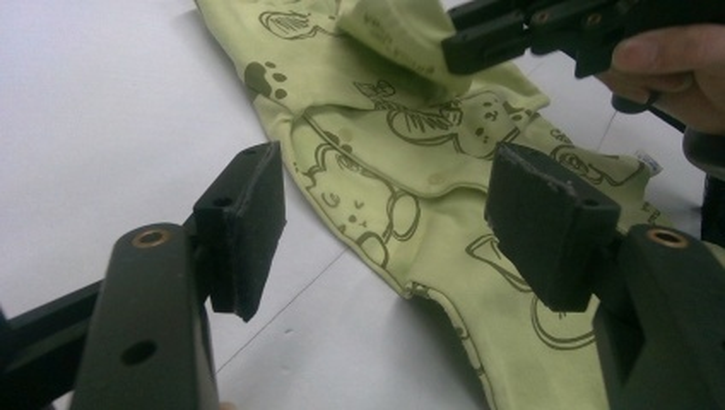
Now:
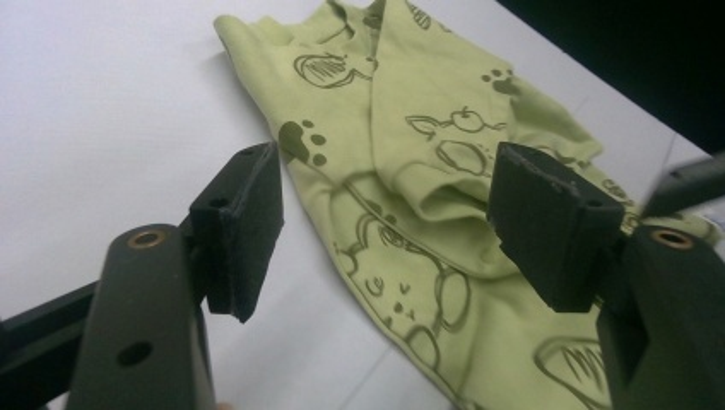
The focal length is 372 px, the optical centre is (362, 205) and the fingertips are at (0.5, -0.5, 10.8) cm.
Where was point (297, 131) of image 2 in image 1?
[260, 70]
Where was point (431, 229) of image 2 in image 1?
[385, 159]
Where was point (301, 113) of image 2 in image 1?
[265, 56]
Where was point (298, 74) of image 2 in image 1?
[263, 26]
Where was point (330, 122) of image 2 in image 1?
[292, 65]
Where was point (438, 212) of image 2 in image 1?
[394, 146]
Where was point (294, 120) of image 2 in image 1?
[258, 61]
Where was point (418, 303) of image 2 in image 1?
[370, 216]
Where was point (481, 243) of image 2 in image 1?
[430, 170]
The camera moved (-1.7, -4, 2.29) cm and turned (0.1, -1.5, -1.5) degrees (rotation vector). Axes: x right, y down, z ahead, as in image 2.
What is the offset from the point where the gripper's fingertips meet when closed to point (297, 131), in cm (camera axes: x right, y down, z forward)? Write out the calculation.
Same point in image 1: (260, 70)
Lens distortion: small
Without the rotation = (260, 70) rotated by (-0.1, 1.5, 1.5) degrees = (274, 69)
Shift in y = 69 - 131 = -62 px
Pixels from centre = 69 - 205 = -136 px
Depth = (focal length * move down - pixels from centre * move ahead) / shift = (372 * (-4) - (-136) * 2.29) / (-62) = (-1488 - (-311.44)) / (-62) = -1176.56 / (-62) = 19.0 cm
Right of the camera = (x - centre x) * depth / focal length = (297 - 362) * 19.0 / 372 = -3.3 cm
Down from the camera = (y - centre y) * depth / focal length = (131 - 205) * 19.0 / 372 = -3.8 cm
Offset = (right, down, depth) - fingertips = (-3.3, -3.8, 19.0) - (0.5, -0.5, 10.8) = (-3.8, -3.3, 8.2) cm
Is that point where the fingertips would close? no
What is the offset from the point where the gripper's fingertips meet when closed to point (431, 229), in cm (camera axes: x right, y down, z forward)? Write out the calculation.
Same point in image 1: (385, 159)
Lens distortion: small
Without the rotation = (385, 159) rotated by (-0.1, 1.5, 1.5) degrees = (396, 160)
Shift in y = 160 - 229 = -69 px
Pixels from centre = 160 - 205 = -45 px
Depth = (focal length * move down - pixels from centre * move ahead) / shift = (372 * (-4) - (-45) * 2.29) / (-69) = (-1488 - (-103.05)) / (-69) = -1384.95 / (-69) = 20.1 cm
Right of the camera = (x - centre x) * depth / focal length = (431 - 362) * 20.1 / 372 = 3.7 cm
Down from the camera = (y - centre y) * depth / focal length = (229 - 205) * 20.1 / 372 = 1.3 cm
Offset = (right, down, depth) - fingertips = (3.7, 1.3, 20.1) - (0.5, -0.5, 10.8) = (3.2, 1.8, 9.3) cm
Is that point where the fingertips would close? no
